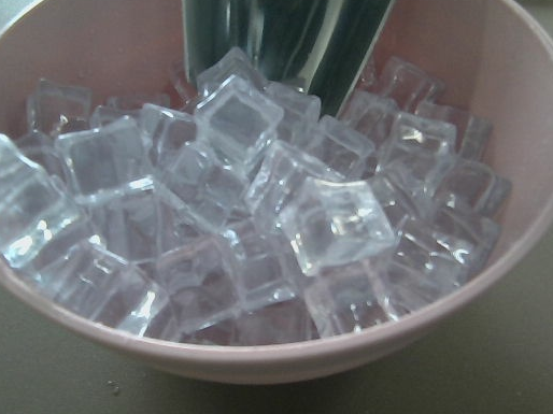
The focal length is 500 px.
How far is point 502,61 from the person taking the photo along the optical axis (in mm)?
201

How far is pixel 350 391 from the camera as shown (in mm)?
202

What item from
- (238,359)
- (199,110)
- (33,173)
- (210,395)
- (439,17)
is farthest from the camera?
(439,17)

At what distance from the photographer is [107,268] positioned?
14.6 centimetres

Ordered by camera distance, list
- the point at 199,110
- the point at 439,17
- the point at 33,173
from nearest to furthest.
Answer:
the point at 33,173 → the point at 199,110 → the point at 439,17

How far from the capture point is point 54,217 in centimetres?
14.4

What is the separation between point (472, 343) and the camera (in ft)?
0.701

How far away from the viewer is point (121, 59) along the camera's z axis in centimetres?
22.0

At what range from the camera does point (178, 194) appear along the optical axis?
164 mm

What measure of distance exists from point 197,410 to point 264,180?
0.101 meters

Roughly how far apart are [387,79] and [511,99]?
61 millimetres

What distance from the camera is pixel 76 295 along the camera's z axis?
0.138 m

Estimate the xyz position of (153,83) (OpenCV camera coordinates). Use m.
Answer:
(-0.057, -0.057, 0.231)

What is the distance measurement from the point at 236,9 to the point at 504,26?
0.107 metres

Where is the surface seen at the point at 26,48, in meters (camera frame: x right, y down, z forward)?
(-0.094, -0.060, 0.188)

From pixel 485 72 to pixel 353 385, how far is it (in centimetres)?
14.0

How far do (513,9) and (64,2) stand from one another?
17.6cm

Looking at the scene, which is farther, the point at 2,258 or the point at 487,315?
the point at 487,315

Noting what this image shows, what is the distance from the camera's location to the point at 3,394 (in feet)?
0.672

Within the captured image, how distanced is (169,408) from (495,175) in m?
0.154

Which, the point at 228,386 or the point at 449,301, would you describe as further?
the point at 228,386

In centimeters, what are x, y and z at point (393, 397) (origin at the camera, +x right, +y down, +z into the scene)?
(4.7, 7.7, 20.1)
